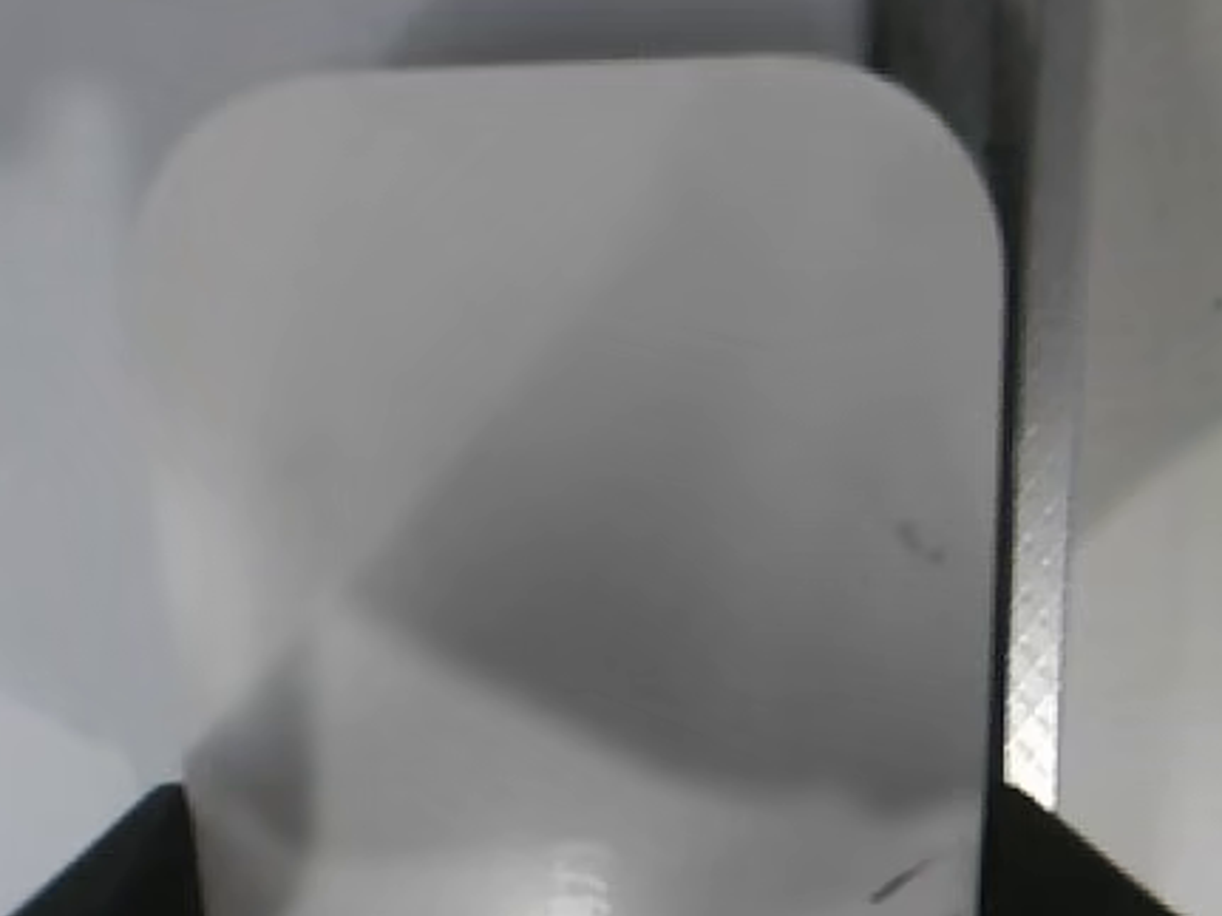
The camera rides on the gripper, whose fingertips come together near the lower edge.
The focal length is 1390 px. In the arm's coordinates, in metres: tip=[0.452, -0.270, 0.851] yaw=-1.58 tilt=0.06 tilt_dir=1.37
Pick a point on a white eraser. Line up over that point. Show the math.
White eraser: pixel (576, 665)
Where the gripper would land: (582, 872)
Offset right in the image ≈ 0.000 m
Offset up in the image ≈ 0.024 m
Image right, in the arm's axes = (cos(yaw), sin(yaw)) = (cos(-1.58), sin(-1.58)) = (-0.009, -1.000)
Image up, in the arm's axes = (-sin(yaw), cos(yaw)) = (1.000, -0.009)
Move = offset right × image right + offset up × image up = 0.000 × (-0.009, -1.000) + 0.024 × (1.000, -0.009) = (0.024, 0.000) m
Goal = tip + move = (0.452, -0.270) + (0.024, 0.000) = (0.476, -0.270) m
Length of the move = √(0.024² + 0.000²) = 0.024 m
Lined up before the move (within 0.02 m)? 0.024 ≥ 0.02, so no
